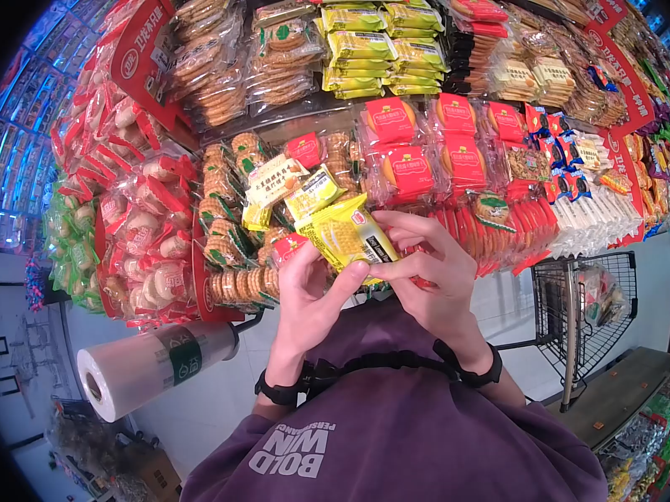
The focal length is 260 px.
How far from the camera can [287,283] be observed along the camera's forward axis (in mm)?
220

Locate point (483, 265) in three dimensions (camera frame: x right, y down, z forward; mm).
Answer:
(217, 21, 334)

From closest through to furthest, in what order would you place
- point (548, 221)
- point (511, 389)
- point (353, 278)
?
point (353, 278), point (511, 389), point (548, 221)

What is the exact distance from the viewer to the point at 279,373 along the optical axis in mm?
259

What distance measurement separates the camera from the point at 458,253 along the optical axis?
19.4 cm

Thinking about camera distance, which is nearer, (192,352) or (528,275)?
(192,352)

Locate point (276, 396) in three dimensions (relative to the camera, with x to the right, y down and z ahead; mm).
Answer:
(-74, 176, 273)

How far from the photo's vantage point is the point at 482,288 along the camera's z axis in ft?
3.996

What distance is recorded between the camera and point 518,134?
11.59 inches

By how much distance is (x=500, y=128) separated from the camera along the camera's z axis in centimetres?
29.7

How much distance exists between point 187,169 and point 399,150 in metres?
0.316

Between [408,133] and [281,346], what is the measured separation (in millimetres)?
306

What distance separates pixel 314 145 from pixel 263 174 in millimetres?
88

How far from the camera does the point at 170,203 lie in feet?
1.037

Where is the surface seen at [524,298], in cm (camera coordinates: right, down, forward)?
(106.7, 26.2, 116.2)

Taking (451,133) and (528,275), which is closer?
(451,133)

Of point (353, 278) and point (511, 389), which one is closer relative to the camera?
point (353, 278)

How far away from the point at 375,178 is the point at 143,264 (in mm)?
371

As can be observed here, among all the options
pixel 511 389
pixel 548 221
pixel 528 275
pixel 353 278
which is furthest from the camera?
pixel 528 275

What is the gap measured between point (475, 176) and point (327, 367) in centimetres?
32.3

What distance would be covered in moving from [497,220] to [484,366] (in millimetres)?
186

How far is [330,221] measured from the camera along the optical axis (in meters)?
0.190

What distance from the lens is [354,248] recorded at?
0.201 m
